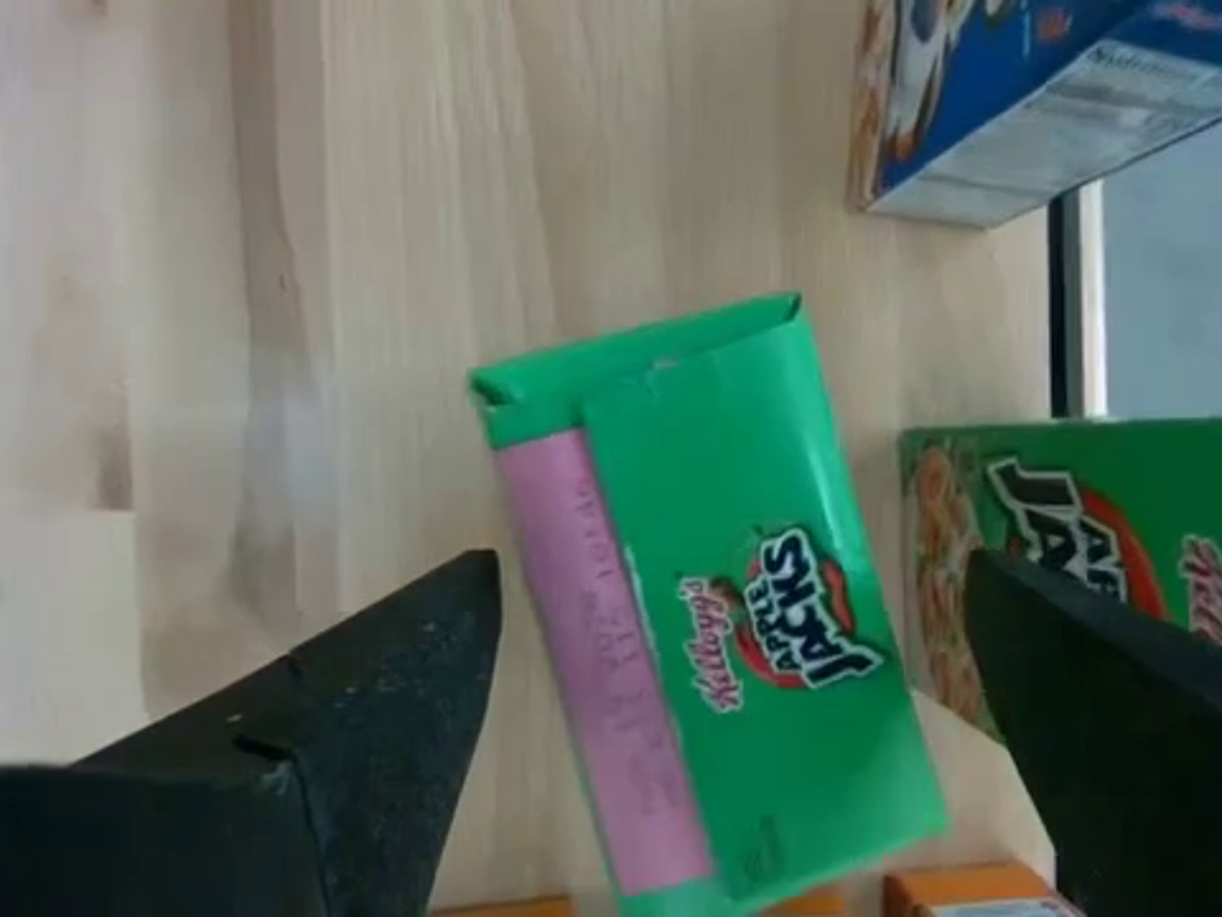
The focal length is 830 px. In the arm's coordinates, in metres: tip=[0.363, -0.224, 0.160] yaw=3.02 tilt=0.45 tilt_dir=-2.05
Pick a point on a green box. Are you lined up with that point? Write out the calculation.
Green box: pixel (719, 638)
Going straight down, the gripper lands at: (756, 592)
Gap right in the picture ≈ -0.008 m
Gap up in the picture ≈ -0.003 m
Picture right, in the arm's axes = (cos(yaw), sin(yaw)) = (cos(3.02), sin(3.02)) = (-0.993, 0.121)
Picture up, in the arm's axes = (-sin(yaw), cos(yaw)) = (-0.121, -0.993)
Move = gap right * picture right + gap up * picture up = -0.008 * (-0.993, 0.121) + (-0.003) * (-0.121, -0.993) = (0.008, 0.002) m
Target = tip + move = (0.363, -0.224) + (0.008, 0.002) = (0.371, -0.222) m
Distance to move = sqrt(0.008^2 + 0.002^2) = 0.008 m
Lined up (within 0.02 m)? 0.008 < 0.02, so yes
